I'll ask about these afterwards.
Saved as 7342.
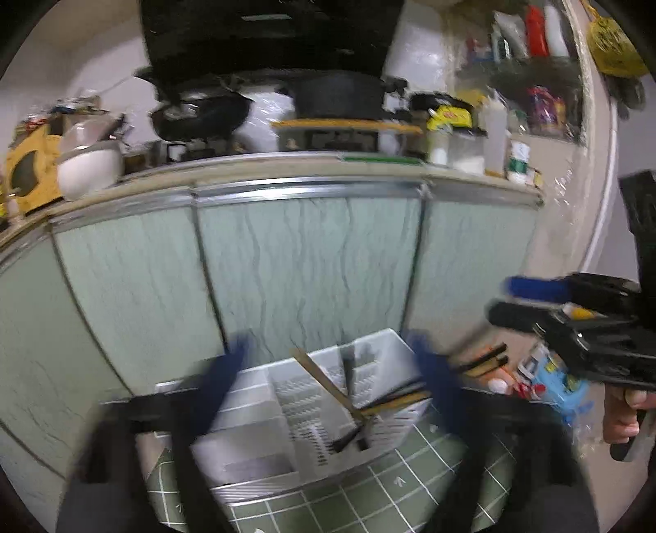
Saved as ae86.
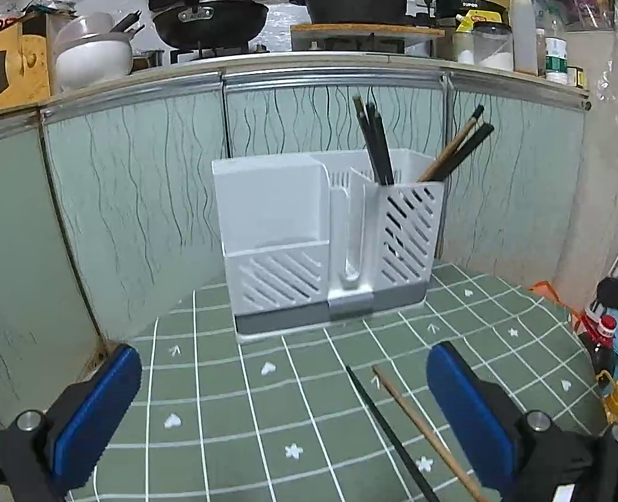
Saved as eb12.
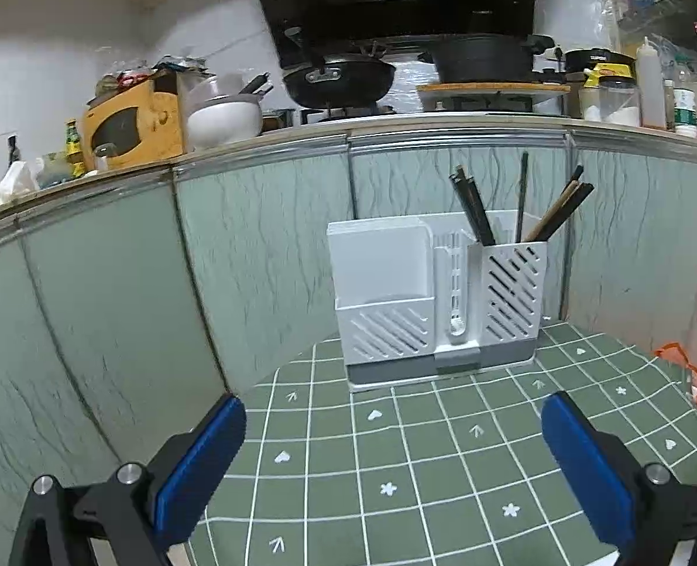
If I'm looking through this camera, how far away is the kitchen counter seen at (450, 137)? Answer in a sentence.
The kitchen counter seen at (450, 137) has a depth from the camera of 646 mm.
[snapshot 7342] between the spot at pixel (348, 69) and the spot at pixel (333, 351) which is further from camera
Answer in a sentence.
When the spot at pixel (348, 69) and the spot at pixel (333, 351) are compared by camera distance, the farther is the spot at pixel (348, 69).
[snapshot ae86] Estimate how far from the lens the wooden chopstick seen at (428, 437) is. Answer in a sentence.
The camera's distance to the wooden chopstick seen at (428, 437) comes out to 251 mm.
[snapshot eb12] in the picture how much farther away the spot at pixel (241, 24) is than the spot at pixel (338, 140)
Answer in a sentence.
The extra depth of the spot at pixel (241, 24) over the spot at pixel (338, 140) is 445 mm.
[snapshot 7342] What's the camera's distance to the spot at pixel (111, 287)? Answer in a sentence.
Relative to the camera, the spot at pixel (111, 287) sits at a depth of 439 mm.
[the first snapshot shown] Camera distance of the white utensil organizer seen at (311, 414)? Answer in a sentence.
The camera sees the white utensil organizer seen at (311, 414) at a depth of 278 mm.
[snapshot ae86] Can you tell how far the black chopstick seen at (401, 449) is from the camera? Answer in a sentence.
By my estimate, the black chopstick seen at (401, 449) is 242 mm from the camera.
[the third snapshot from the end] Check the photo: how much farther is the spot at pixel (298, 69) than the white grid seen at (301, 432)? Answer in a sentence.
The distance from the camera to the spot at pixel (298, 69) minus the distance to the white grid seen at (301, 432) comes out to 434 mm.
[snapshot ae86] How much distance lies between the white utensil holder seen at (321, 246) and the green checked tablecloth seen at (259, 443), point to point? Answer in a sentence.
The vector from the white utensil holder seen at (321, 246) to the green checked tablecloth seen at (259, 443) has a length of 194 mm.
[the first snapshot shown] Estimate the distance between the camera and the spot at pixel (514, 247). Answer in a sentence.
From the lens, the spot at pixel (514, 247) is about 582 mm away.
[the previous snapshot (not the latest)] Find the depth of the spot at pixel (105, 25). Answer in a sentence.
The camera sees the spot at pixel (105, 25) at a depth of 553 mm.
